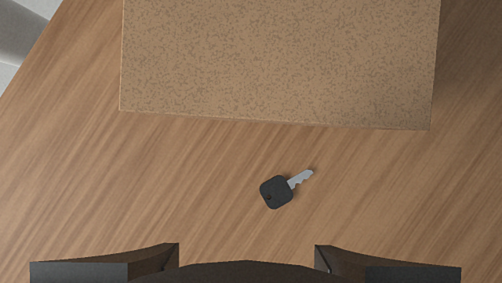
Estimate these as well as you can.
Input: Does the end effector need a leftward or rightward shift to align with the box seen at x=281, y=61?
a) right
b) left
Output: a) right
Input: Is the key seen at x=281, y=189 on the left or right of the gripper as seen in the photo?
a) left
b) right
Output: b) right
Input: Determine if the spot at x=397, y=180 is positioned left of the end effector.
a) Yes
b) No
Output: b) No
